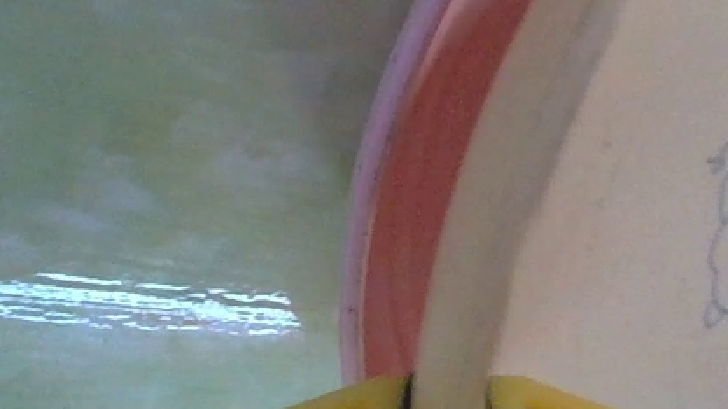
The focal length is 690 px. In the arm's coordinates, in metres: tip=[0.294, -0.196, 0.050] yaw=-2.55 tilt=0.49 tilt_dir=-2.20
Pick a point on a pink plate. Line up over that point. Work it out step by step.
Pink plate: pixel (441, 119)
Spot straight below the gripper: (363, 256)
Gap right in the image ≈ 0.015 m
Gap up in the image ≈ 0.025 m
Image right, in the arm's axes = (cos(yaw), sin(yaw)) = (cos(-2.55), sin(-2.55)) = (-0.830, -0.558)
Image up, in the arm's axes = (-sin(yaw), cos(yaw)) = (0.558, -0.830)
Move = gap right × image right + gap up × image up = 0.015 × (-0.830, -0.558) + 0.025 × (0.558, -0.830) = (0.002, -0.029) m
New position = tip + move = (0.294, -0.196) + (0.002, -0.029) = (0.296, -0.225) m
Length of the move = √(0.002² + (-0.029)²) = 0.029 m
Lined up to begin with (within 0.02 m)? 0.029 ≥ 0.02, so no
